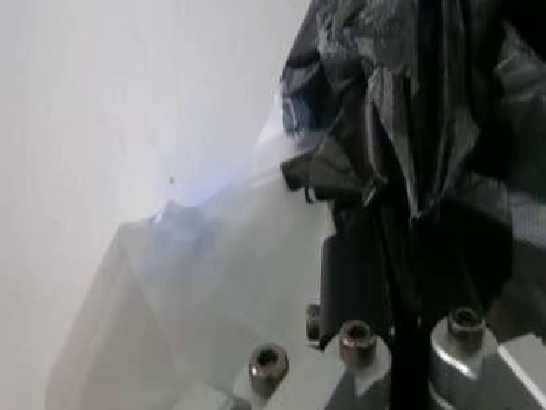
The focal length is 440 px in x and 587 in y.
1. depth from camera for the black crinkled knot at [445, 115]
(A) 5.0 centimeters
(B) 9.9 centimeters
(B)
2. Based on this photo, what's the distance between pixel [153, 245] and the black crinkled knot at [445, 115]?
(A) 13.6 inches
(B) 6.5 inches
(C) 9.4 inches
(B)
